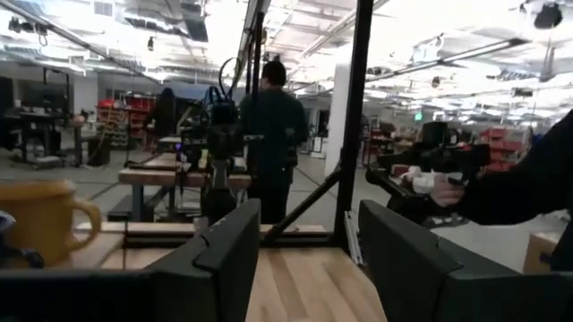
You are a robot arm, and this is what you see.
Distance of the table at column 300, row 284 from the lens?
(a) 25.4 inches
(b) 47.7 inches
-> a
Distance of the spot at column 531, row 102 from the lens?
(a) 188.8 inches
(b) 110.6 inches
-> a
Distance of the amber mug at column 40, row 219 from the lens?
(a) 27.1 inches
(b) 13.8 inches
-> b
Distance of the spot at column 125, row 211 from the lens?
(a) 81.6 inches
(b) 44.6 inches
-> a
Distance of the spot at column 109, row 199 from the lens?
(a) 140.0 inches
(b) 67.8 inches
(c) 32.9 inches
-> a
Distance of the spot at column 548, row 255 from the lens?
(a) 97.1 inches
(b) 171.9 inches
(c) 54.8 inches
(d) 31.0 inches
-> a
